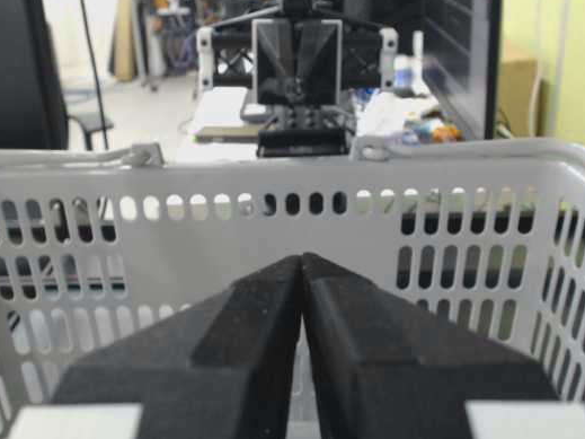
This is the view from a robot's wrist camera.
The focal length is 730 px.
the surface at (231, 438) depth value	3 inches
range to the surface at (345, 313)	4 inches
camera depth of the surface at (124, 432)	3 inches
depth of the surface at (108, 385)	3 inches
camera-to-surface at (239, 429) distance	3 inches
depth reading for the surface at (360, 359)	3 inches
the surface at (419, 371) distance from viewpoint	3 inches
